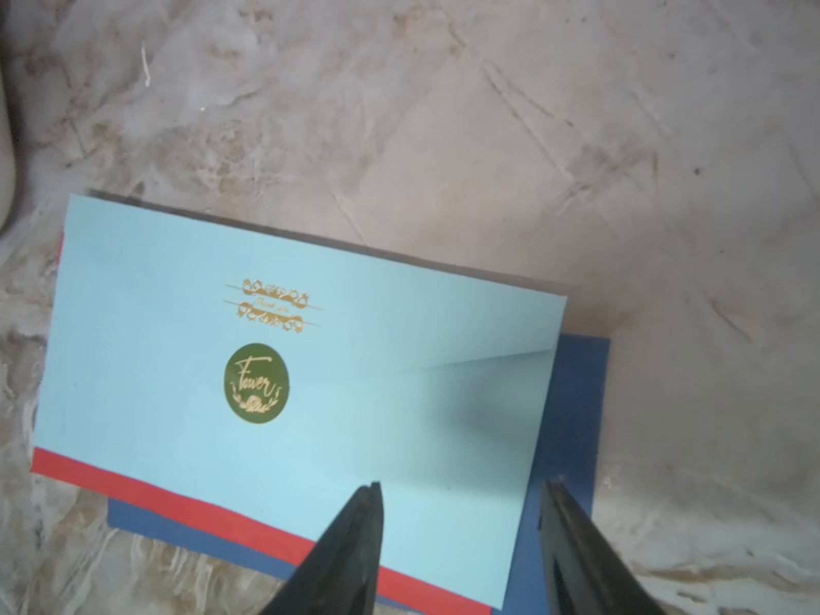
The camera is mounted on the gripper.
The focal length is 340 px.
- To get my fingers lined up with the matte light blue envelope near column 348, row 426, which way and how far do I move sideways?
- Left 0.045 m
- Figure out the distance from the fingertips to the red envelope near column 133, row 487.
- 0.160 m
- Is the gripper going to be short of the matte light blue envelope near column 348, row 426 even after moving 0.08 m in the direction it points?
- No
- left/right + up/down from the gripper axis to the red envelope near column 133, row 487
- Left 0.147 m; down 0.049 m
